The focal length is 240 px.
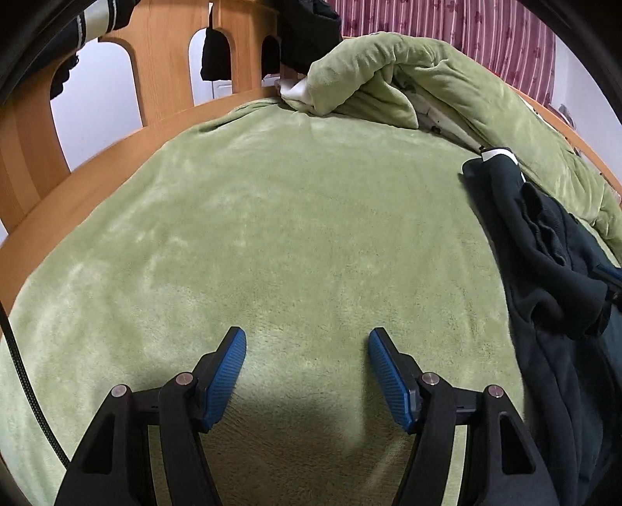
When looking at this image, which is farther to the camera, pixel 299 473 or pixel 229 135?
pixel 229 135

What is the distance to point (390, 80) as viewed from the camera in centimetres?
36.0

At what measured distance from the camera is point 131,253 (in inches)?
5.78

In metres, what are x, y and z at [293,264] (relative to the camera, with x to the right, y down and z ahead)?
(-0.009, -0.004, 0.151)

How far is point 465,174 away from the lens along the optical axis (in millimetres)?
262

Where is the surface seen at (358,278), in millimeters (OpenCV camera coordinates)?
(32, 5, 146)

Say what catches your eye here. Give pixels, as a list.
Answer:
- wooden headboard (163, 70)
- sweatshirt (544, 272)

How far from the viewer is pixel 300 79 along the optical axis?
0.489 metres

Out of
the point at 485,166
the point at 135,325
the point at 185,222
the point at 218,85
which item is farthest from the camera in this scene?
the point at 218,85

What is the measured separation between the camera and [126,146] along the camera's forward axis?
22.3cm

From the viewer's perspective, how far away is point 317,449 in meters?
0.081

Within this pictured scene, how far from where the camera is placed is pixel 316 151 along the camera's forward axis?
0.907 feet

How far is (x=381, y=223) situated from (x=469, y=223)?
0.329 feet

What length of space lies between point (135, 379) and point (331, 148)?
1.053ft

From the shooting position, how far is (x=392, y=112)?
405 mm

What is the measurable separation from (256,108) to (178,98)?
0.203 metres

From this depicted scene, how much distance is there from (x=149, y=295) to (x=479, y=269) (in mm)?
237
